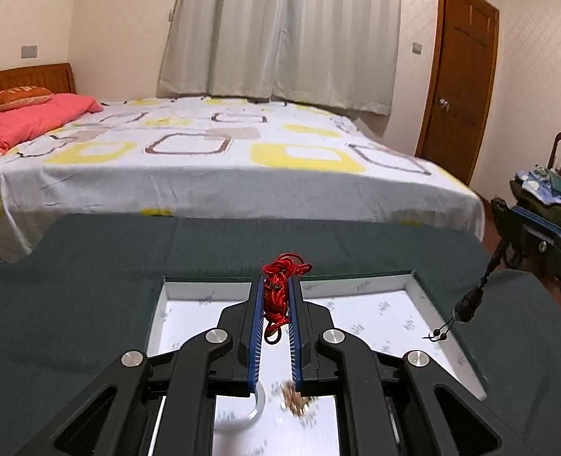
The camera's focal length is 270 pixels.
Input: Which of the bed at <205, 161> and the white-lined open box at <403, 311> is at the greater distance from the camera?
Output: bed
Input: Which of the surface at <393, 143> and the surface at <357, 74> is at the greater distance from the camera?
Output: surface at <393, 143>
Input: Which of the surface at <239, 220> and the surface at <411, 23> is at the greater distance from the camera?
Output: surface at <411, 23>
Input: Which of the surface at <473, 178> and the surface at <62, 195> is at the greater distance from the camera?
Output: surface at <473, 178>
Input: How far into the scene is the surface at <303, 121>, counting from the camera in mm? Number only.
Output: 1160
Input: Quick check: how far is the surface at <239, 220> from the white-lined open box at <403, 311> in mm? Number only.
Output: 333
